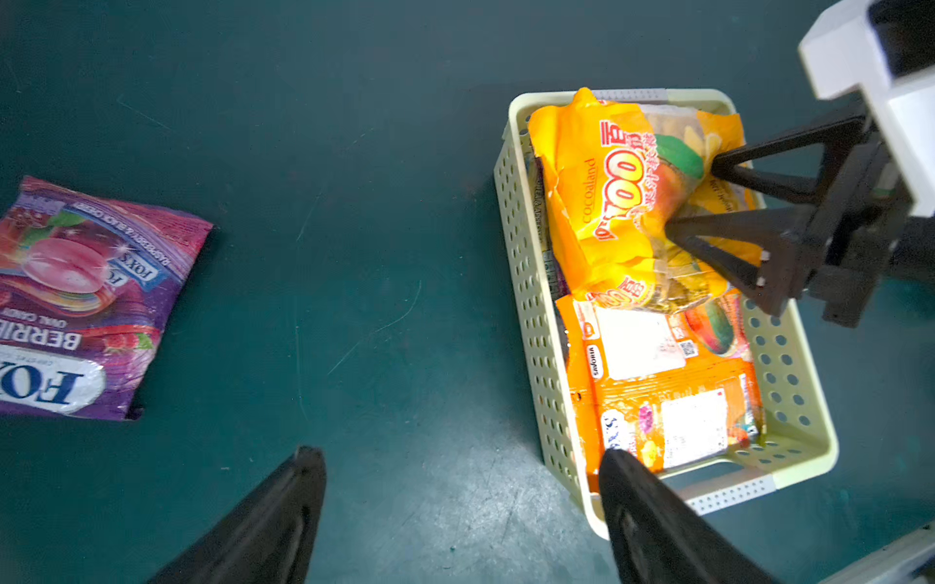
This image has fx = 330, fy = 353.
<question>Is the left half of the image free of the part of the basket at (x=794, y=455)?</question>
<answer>Yes.</answer>
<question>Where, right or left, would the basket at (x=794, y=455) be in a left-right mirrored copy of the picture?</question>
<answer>Left.</answer>
